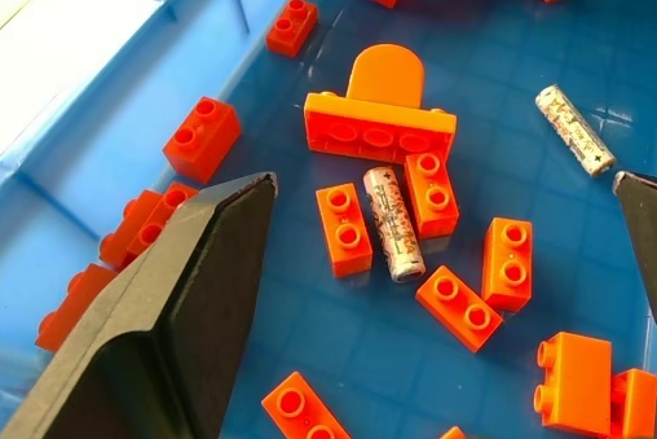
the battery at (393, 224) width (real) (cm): 1.3
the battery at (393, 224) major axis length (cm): 4.5
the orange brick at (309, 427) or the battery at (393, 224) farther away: battery
